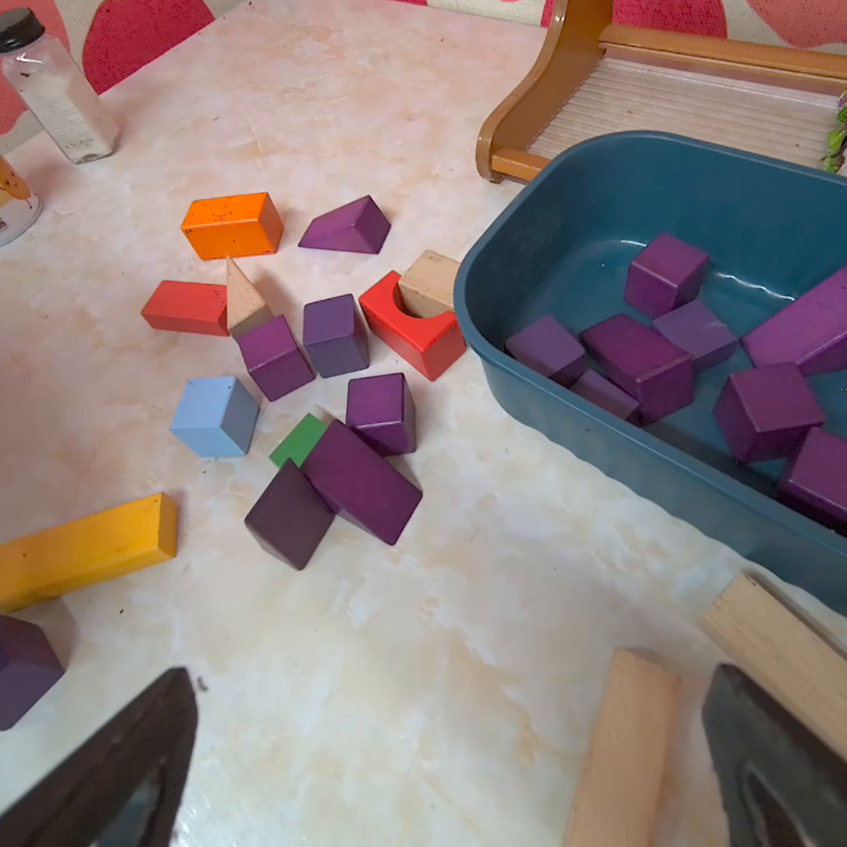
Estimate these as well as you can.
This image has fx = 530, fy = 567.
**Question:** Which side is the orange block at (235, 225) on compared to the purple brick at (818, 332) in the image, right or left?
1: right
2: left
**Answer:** 2

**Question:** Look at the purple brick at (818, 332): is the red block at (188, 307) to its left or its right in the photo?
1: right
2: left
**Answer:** 2

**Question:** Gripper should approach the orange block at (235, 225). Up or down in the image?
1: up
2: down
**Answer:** 1

